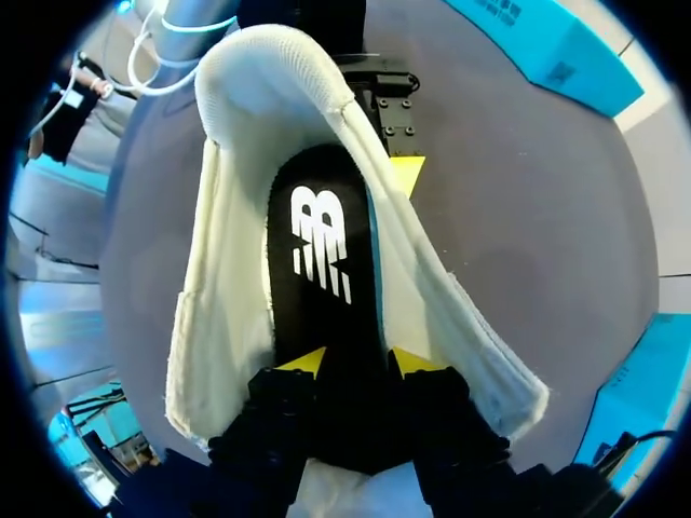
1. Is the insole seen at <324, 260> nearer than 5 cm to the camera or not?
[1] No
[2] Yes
[1] No
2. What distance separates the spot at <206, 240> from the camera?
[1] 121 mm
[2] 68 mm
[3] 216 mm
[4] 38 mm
[2] 68 mm
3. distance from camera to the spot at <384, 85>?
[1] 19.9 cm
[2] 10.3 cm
[2] 10.3 cm
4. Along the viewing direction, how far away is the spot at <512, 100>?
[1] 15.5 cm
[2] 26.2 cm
[1] 15.5 cm
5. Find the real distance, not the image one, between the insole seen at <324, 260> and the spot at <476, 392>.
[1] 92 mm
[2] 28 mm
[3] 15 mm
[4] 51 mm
[1] 92 mm
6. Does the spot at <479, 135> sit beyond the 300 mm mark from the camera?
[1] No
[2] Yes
[1] No
